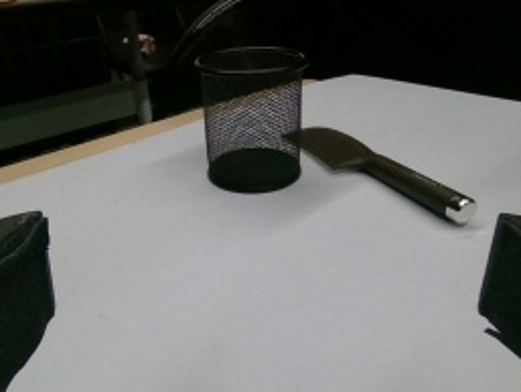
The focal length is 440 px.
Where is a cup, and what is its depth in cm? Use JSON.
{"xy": [252, 76], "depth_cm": 31.0}
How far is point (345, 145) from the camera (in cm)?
42.2
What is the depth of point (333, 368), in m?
0.211
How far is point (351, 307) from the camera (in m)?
0.246
